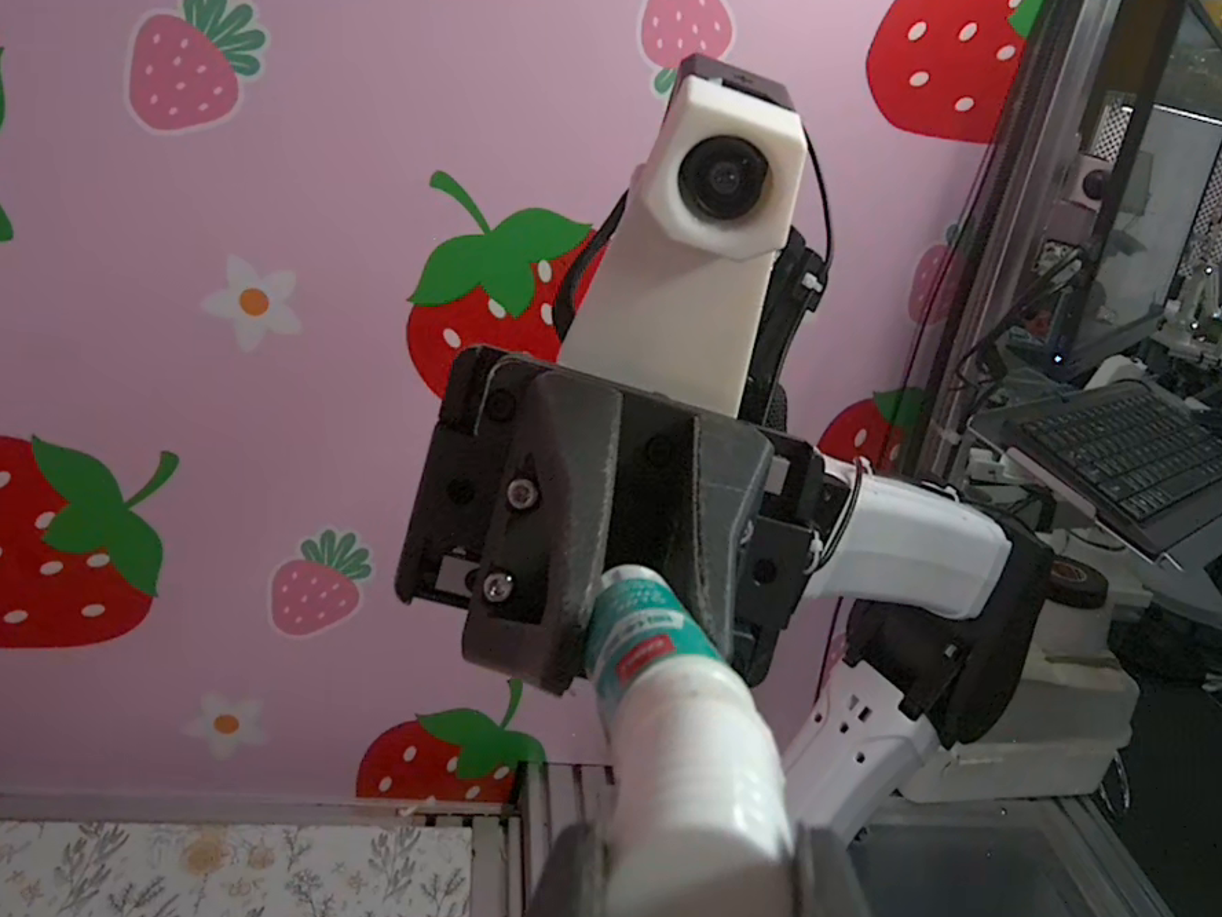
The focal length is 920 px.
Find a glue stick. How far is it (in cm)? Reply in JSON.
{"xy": [697, 829], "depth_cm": 8.2}
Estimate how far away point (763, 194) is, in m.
0.225
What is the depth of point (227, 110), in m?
0.588
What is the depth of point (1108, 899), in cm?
81.2
